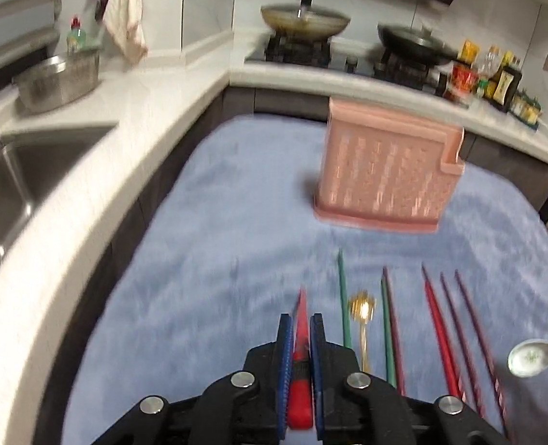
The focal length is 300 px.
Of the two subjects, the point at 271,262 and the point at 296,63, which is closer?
the point at 271,262

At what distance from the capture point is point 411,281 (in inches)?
12.47

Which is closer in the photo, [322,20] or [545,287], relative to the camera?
[545,287]

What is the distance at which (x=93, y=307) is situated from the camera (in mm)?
285

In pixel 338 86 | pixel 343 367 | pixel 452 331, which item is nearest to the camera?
pixel 343 367

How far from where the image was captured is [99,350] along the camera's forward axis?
9.27 inches

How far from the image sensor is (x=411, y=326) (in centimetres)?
27.4

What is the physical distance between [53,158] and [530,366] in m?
0.791

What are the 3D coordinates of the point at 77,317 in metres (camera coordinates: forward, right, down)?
(0.257, -0.214, 0.096)

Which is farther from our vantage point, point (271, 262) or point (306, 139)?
point (306, 139)

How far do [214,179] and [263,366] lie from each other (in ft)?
1.268

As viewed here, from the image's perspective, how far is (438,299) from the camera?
29.7 centimetres

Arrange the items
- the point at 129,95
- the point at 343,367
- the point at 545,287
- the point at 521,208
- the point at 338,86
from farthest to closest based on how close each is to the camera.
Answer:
the point at 338,86 > the point at 129,95 > the point at 521,208 > the point at 545,287 > the point at 343,367

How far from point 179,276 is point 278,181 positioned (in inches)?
8.40

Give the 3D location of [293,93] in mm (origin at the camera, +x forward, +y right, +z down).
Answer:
(789, 48, -366)

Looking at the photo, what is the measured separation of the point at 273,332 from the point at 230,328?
0.134 ft

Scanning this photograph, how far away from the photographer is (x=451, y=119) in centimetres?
74.8

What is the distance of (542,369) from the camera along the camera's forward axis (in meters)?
0.180

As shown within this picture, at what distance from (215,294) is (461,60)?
932mm

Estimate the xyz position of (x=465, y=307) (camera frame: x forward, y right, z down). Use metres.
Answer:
(0.289, 0.225, 0.098)

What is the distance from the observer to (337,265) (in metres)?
0.330

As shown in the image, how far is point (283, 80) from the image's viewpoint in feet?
2.488

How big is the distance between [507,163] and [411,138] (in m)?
0.854
